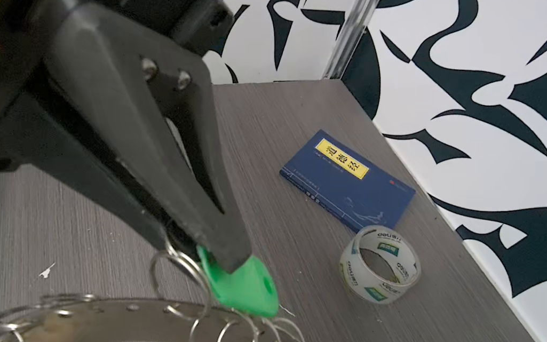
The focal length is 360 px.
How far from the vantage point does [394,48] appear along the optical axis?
75.3cm

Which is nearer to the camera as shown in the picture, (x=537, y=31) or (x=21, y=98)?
(x=21, y=98)

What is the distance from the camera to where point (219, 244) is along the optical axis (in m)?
0.108

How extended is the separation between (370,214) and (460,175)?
0.192 metres

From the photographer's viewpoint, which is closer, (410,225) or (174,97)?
(174,97)

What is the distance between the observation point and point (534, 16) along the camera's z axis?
54.9 cm

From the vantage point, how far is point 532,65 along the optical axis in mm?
557

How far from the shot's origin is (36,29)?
3.64 inches

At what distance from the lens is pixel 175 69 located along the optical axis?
122mm

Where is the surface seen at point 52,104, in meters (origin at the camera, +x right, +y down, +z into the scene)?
(-0.067, -0.019, 0.099)

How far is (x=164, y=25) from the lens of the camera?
0.129m

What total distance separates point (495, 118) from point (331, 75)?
372mm

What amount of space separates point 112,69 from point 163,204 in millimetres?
38

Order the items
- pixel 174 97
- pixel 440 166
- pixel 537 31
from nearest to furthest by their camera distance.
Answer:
pixel 174 97, pixel 537 31, pixel 440 166

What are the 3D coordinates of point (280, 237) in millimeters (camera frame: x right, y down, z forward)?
(6, 90, 520)

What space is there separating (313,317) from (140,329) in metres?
0.379

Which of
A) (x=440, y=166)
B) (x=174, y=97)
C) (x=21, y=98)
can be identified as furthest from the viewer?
(x=440, y=166)

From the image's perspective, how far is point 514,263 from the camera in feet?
1.963

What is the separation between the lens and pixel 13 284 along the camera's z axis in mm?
364

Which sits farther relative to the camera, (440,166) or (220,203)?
(440,166)

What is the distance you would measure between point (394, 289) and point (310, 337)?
12.2 cm

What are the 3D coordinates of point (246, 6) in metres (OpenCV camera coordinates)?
(-0.057, -0.295, 0.691)
